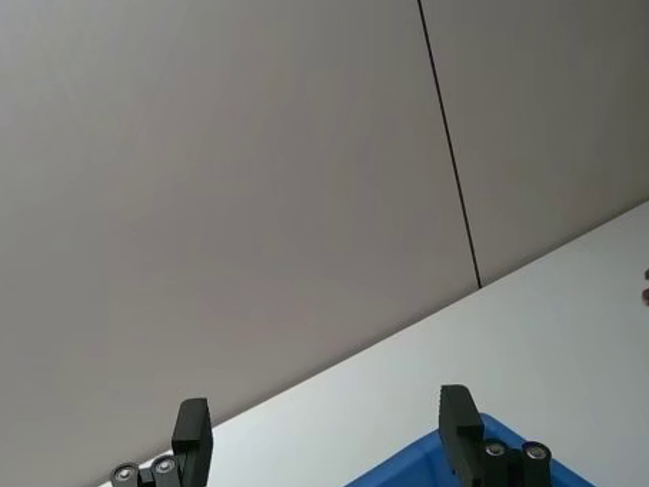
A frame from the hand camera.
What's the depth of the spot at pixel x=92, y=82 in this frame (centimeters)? That's 45.8 centimeters.
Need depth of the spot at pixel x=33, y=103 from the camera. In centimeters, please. Its depth is about 44.1 centimeters.
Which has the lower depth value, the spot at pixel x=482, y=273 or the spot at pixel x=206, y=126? Looks like the spot at pixel x=206, y=126.
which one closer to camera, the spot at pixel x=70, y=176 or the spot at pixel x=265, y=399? The nearer one is the spot at pixel x=70, y=176.
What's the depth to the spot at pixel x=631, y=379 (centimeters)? Roughly 49.6 centimeters.
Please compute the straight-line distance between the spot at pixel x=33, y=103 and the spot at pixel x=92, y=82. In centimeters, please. About 5.0 centimeters apart.
